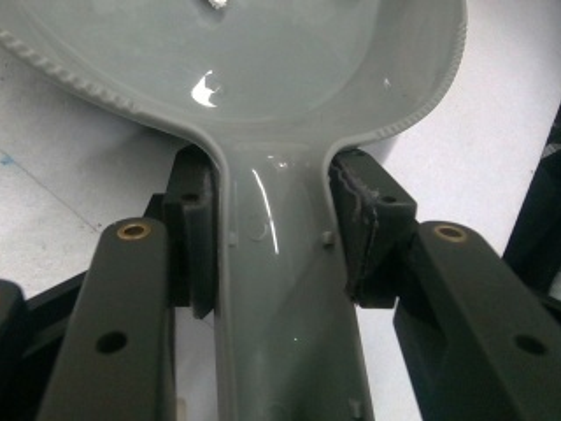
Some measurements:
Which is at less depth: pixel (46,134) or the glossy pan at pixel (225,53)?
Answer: Pixel (46,134).
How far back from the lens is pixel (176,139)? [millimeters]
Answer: 109 millimeters.
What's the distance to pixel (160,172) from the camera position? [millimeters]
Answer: 112 millimeters.
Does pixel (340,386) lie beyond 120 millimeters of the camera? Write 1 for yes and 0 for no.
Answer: 0
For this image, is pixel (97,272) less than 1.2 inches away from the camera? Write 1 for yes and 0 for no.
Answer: 0
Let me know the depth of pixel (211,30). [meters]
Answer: 0.123 meters.
